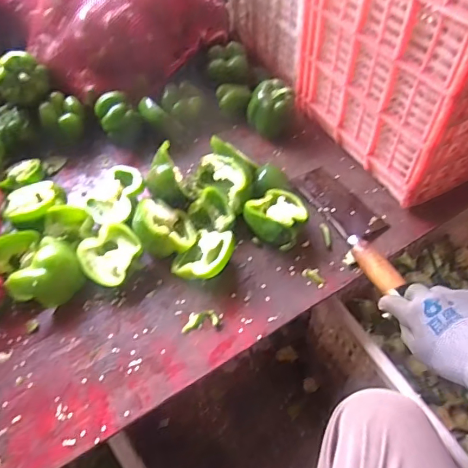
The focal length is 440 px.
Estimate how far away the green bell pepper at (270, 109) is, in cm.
72.2
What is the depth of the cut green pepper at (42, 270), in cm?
55.5
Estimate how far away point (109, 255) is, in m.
0.549
